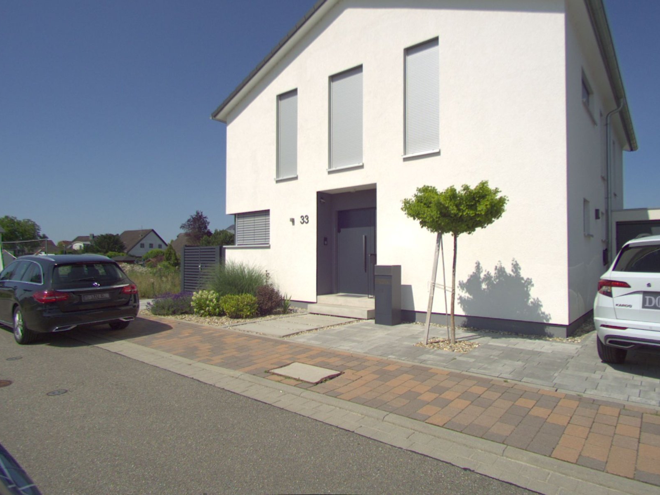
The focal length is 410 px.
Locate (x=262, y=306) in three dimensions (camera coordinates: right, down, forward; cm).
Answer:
(-156, 134, 950)

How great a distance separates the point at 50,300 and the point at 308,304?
518 centimetres

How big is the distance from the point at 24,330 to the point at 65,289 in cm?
99

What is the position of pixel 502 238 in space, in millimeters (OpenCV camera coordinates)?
(3065, -160, 7411)

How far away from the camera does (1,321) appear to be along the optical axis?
24.0 feet

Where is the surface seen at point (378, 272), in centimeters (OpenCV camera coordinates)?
(105, 54, 896)

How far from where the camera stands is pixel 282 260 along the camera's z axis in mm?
10794

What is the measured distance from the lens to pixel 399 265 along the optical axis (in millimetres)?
8630

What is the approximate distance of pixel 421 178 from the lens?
8378 mm

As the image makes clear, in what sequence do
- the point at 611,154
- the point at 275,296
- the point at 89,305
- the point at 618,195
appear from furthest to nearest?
the point at 618,195 → the point at 611,154 → the point at 275,296 → the point at 89,305

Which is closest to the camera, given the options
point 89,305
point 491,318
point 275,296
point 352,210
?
point 89,305

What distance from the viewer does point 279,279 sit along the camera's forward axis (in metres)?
10.8

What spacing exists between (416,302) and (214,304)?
15.0 ft

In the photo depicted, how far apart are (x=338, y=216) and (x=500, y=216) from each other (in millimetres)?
5171

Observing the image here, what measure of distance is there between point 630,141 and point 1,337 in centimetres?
1983

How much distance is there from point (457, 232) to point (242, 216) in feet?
23.5

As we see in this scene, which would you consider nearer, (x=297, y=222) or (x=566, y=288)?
(x=566, y=288)

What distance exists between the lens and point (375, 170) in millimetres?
9062

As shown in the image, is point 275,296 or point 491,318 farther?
point 275,296

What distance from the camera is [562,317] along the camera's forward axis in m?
6.78

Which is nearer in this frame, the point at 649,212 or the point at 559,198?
the point at 559,198

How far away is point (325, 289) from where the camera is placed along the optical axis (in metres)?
10.3

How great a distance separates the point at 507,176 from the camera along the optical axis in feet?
24.1
